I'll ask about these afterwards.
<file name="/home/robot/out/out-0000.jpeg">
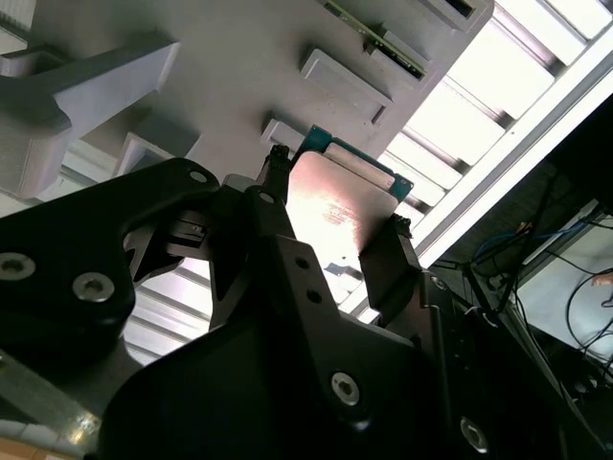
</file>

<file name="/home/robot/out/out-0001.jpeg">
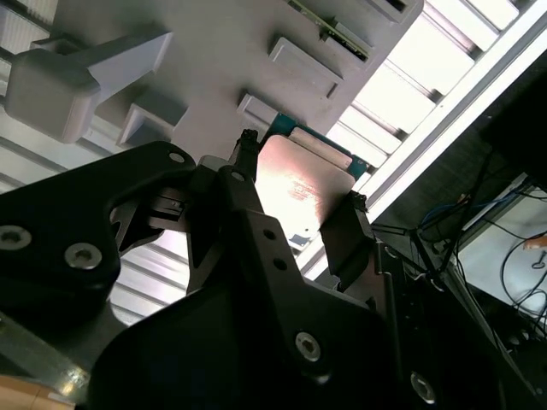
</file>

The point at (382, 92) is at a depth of 27.1 cm.
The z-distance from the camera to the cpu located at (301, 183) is 14.9 cm.
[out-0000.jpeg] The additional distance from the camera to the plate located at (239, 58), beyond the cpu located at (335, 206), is 7.7 cm.
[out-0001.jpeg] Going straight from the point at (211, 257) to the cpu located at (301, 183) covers 6.6 cm.
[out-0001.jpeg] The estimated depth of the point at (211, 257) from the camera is 9.5 cm.
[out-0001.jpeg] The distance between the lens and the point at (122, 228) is 9.5 cm.
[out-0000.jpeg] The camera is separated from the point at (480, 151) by 26.0 cm.
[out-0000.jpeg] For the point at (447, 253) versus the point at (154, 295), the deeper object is the point at (447, 253).
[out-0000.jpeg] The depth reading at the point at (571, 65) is 22.9 cm.
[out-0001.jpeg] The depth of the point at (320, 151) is 13.5 cm.
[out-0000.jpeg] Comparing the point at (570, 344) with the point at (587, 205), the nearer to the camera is the point at (587, 205).
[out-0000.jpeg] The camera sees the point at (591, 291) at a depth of 125.6 cm.
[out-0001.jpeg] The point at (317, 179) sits 14.4 cm from the camera.
